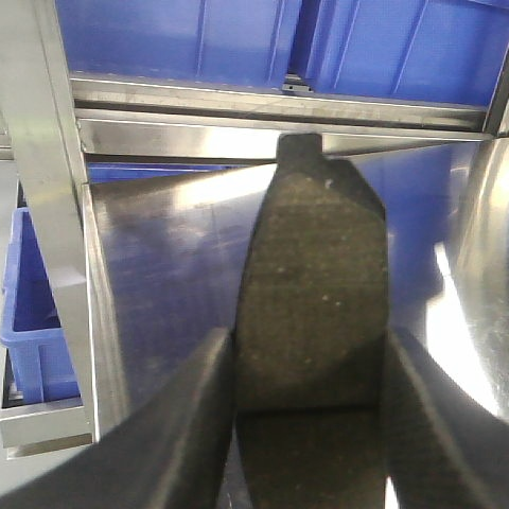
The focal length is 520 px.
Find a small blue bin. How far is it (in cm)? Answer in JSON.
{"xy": [31, 333], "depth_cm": 77.5}
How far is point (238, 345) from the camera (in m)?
0.11
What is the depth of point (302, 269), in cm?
11.0
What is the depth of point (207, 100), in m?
0.63
